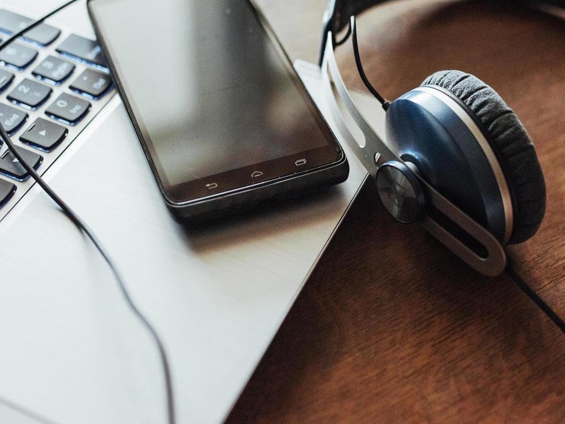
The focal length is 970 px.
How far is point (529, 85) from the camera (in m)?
0.476
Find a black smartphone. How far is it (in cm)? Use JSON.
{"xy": [213, 97], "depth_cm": 41.2}
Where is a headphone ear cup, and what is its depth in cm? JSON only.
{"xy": [503, 146], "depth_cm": 35.4}
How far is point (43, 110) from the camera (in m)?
0.412
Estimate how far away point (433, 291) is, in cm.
38.4
